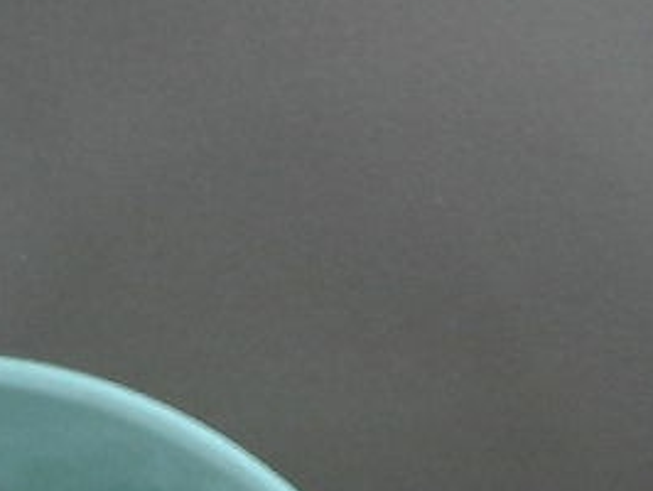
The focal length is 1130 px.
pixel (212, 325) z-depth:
0.189 meters
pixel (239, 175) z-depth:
0.190 meters
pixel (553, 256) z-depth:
0.182 meters
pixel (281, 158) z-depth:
0.189 meters
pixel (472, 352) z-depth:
0.183 meters
